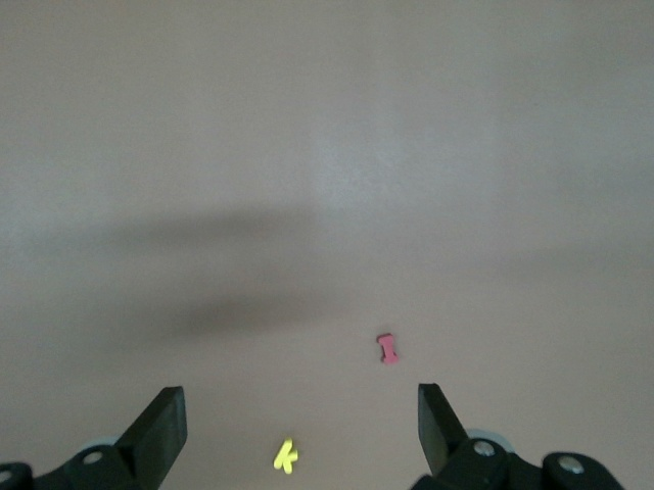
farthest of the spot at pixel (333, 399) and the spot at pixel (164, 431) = The spot at pixel (333, 399).
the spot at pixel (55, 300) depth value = 39.0 centimetres.
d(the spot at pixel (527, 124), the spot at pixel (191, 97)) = 33.8 centimetres.
